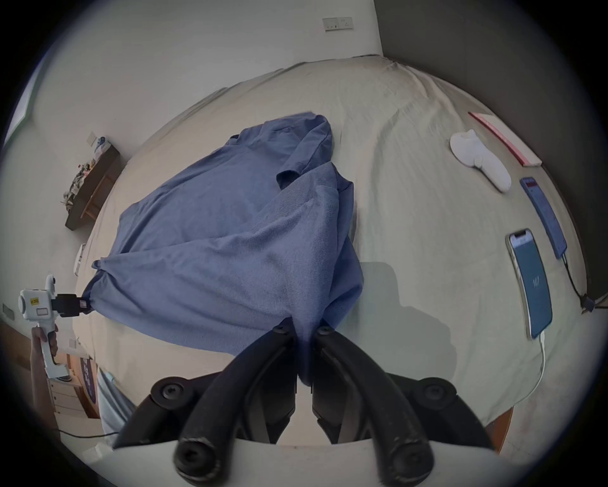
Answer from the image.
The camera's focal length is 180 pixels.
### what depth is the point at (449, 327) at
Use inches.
The camera is separated from the point at (449, 327) by 4.9 inches.

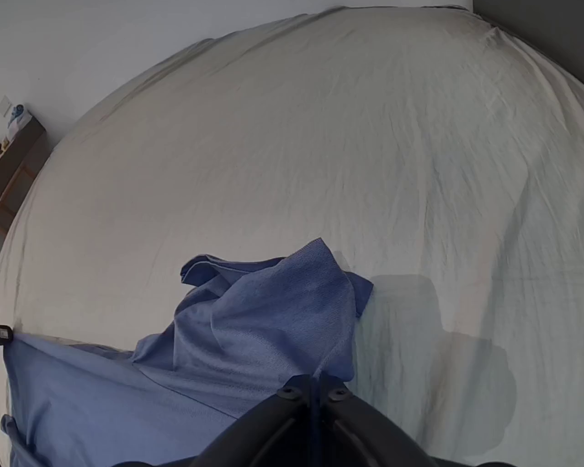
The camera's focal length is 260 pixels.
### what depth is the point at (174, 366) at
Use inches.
The camera is separated from the point at (174, 366) by 7.0 inches.

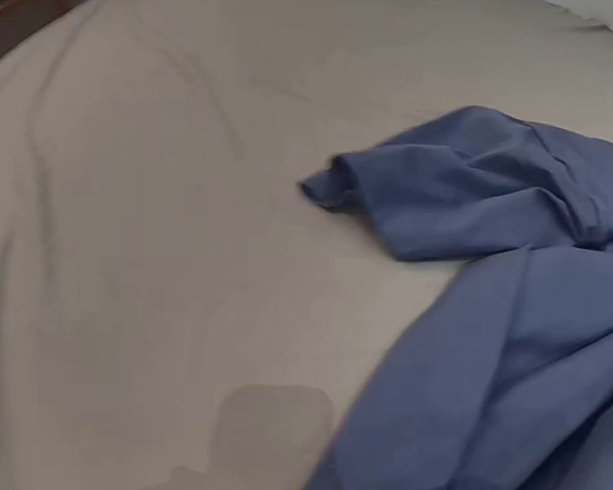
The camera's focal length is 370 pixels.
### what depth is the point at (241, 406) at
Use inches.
The camera is separated from the point at (241, 406) by 5.9 inches.

